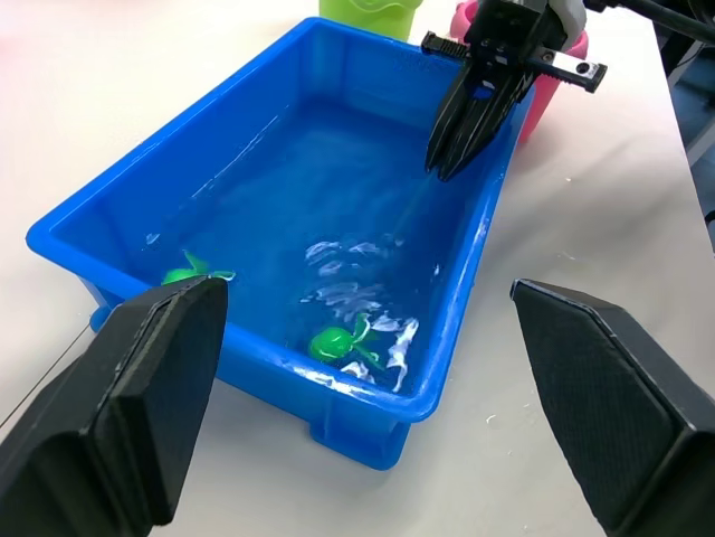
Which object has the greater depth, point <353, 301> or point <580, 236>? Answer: point <580, 236>
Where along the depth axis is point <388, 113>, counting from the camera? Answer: 0.374 m
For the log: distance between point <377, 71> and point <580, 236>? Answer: 0.210 m
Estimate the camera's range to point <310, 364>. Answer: 0.169 m
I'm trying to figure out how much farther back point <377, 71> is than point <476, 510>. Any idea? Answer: 0.146 m
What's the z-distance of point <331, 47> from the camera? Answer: 0.362 m
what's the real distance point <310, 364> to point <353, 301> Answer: 0.101 m
